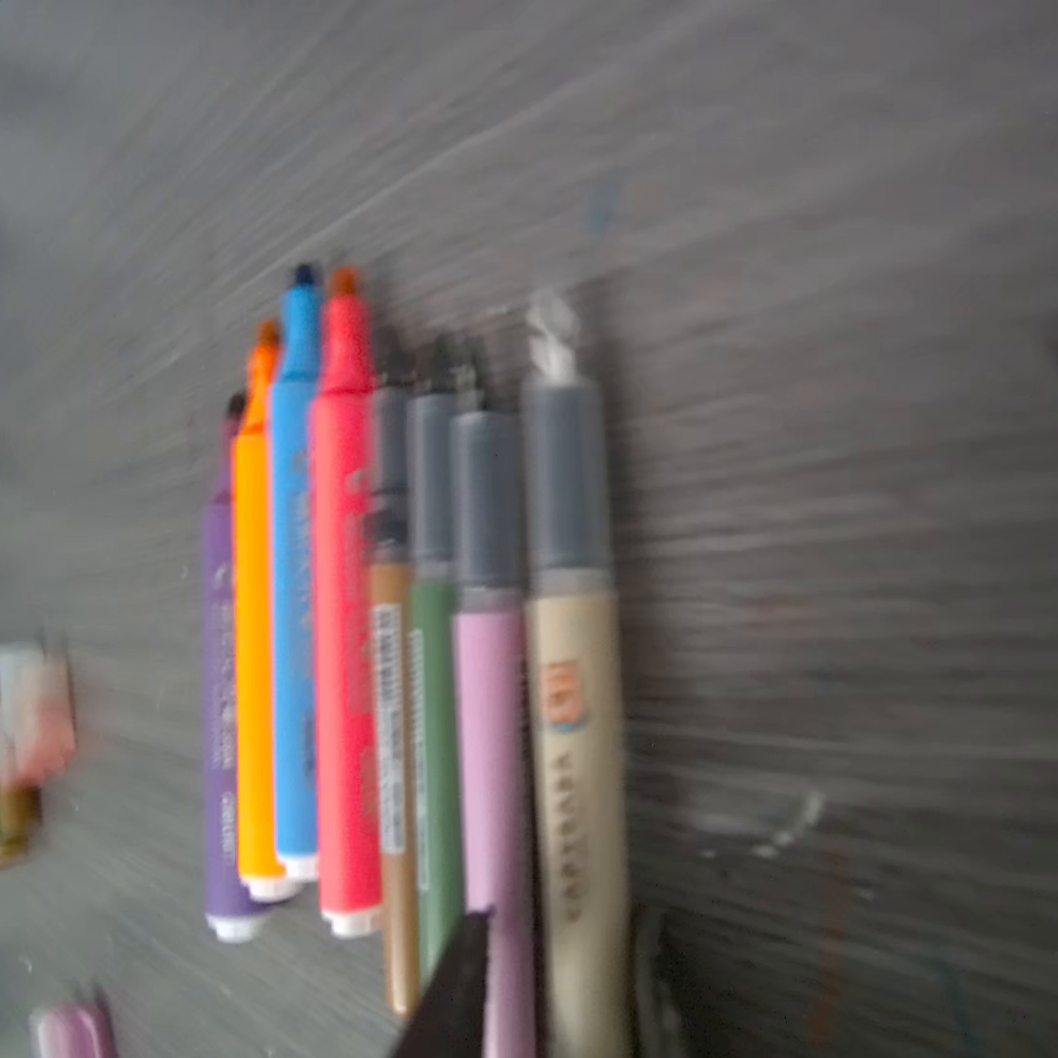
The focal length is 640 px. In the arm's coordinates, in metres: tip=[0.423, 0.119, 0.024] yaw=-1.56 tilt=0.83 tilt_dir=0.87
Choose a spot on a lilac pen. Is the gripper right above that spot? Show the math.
Lilac pen: at (491, 750)
Where the gripper would land: (559, 940)
Error right in the picture ≈ -0.013 m
Error up in the picture ≈ 0.025 m
Picture right, in the arm's axes = (cos(yaw), sin(yaw)) = (cos(-1.56), sin(-1.56)) = (0.011, -1.000)
Picture up, in the arm's axes = (-sin(yaw), cos(yaw)) = (1.000, 0.011)
Move = error right × picture right + error up × picture up = -0.013 × (0.011, -1.000) + 0.025 × (1.000, 0.011) = (0.025, 0.013) m
Goal = tip + move = (0.423, 0.119) + (0.025, 0.013) = (0.448, 0.132) m
Length of the move = √(0.025² + 0.013²) = 0.028 m
Lined up (within 0.02 m)? 0.028 ≥ 0.02, so no
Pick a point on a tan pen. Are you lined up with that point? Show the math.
Tan pen: at (576, 741)
Where the gripper would land: (559, 940)
Error right in the picture ≈ 0.006 m
Error up in the picture ≈ 0.029 m
Picture right, in the arm's axes = (cos(yaw), sin(yaw)) = (cos(-1.56), sin(-1.56)) = (0.011, -1.000)
Picture up, in the arm's axes = (-sin(yaw), cos(yaw)) = (1.000, 0.011)
Move = error right × picture right + error up × picture up = 0.006 × (0.011, -1.000) + 0.029 × (1.000, 0.011) = (0.029, -0.006) m
Goal = tip + move = (0.423, 0.119) + (0.029, -0.006) = (0.452, 0.113) m
Length of the move = √(0.029² + (-0.006)²) = 0.030 m
Lined up (within 0.02 m)? 0.030 ≥ 0.02, so no
